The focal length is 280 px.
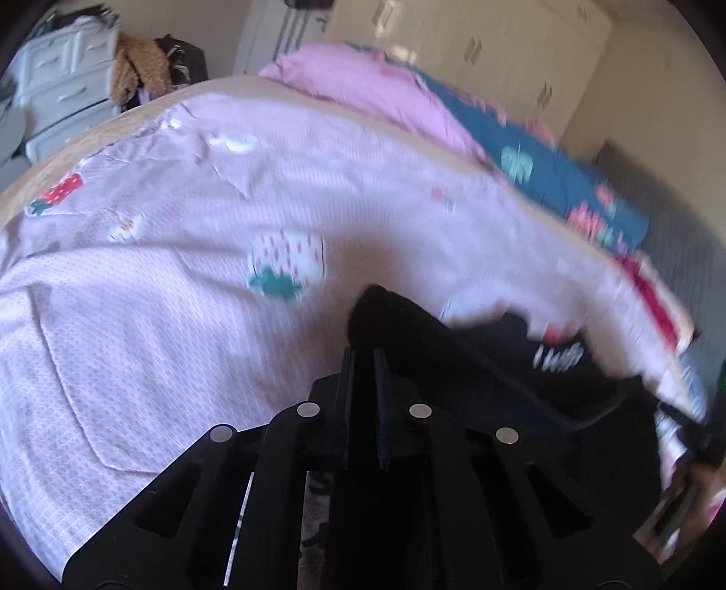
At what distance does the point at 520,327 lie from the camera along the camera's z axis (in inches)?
8.88

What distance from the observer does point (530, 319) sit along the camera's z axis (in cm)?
27.1

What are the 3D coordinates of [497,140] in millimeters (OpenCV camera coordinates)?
(426, -473, 721)

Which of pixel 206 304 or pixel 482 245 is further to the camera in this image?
pixel 482 245

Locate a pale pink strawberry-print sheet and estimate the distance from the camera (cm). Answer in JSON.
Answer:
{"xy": [191, 272], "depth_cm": 14.6}

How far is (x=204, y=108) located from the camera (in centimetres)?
32.1

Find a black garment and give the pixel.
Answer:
(508, 372)

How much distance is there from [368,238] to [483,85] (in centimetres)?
248.9

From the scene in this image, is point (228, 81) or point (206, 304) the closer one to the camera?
point (206, 304)

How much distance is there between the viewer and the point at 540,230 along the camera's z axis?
467mm

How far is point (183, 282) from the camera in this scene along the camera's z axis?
0.466ft

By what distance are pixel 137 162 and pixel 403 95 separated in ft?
2.668

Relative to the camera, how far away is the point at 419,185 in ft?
1.246

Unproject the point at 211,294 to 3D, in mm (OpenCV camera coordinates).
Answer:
(-89, 3, 148)

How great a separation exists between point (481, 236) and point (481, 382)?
0.813 ft

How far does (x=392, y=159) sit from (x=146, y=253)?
0.370 metres

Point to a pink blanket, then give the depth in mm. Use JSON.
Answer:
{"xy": [363, 86], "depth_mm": 731}

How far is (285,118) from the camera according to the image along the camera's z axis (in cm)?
34.1

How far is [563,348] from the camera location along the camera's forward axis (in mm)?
250

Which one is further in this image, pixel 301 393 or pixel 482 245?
pixel 482 245
